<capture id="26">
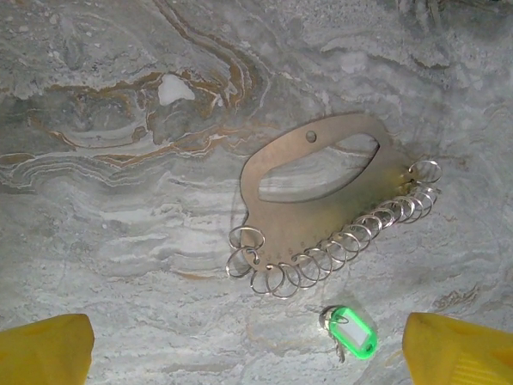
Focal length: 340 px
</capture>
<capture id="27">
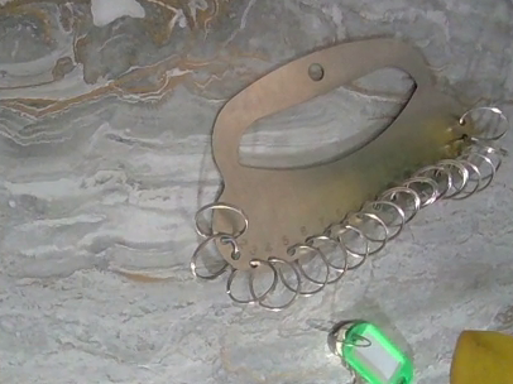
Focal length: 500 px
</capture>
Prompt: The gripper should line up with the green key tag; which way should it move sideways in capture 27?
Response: right

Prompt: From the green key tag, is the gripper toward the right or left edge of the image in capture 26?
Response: left

